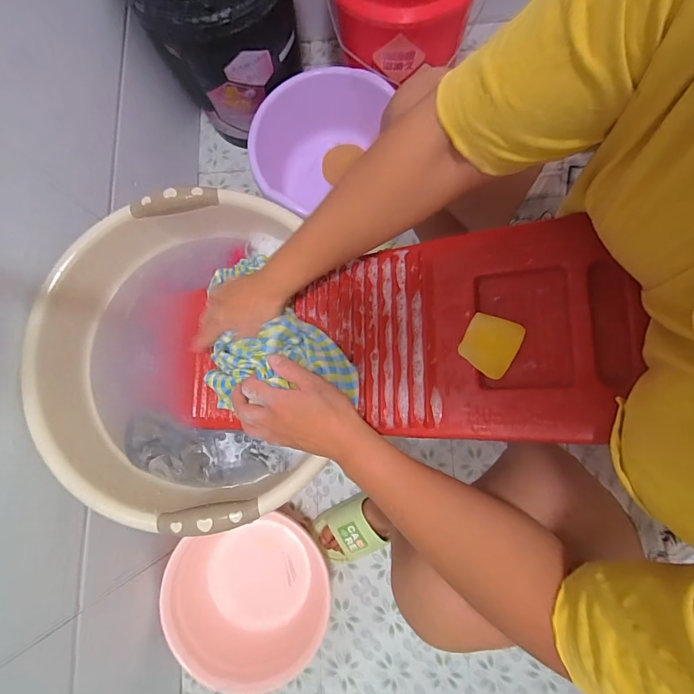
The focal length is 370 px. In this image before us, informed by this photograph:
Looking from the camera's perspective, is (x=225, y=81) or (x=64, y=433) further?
(x=225, y=81)

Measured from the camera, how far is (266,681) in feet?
2.262

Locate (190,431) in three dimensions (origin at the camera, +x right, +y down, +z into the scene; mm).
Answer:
(-213, 115, 503)

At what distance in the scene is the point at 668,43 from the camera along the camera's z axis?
169 mm

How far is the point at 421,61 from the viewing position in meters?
0.759

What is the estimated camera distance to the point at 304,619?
0.749 m

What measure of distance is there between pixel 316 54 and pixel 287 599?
1401 mm

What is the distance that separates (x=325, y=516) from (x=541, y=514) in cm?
54.3

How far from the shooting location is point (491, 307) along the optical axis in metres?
0.359

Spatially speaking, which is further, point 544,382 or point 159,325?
point 159,325

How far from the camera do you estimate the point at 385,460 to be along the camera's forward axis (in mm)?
332

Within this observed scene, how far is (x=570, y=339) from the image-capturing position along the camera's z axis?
32.0 cm

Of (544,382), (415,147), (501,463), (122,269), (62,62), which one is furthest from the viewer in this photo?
(62,62)

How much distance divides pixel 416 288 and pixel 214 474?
0.357 meters

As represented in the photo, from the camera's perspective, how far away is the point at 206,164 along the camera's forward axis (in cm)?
101.3

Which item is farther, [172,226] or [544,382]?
[172,226]

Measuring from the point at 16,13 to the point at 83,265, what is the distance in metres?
0.557

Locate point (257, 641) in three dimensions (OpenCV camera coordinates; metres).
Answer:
(-0.179, 0.591, 0.742)

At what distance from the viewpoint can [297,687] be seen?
76.9 cm

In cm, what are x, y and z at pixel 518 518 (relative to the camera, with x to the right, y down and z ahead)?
(14.1, 14.1, 30.4)

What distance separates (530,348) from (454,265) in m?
0.105

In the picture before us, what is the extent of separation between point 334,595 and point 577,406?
73.5 cm

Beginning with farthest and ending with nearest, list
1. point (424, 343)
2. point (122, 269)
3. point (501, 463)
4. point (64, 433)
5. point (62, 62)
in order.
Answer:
point (62, 62) > point (122, 269) > point (64, 433) > point (501, 463) > point (424, 343)
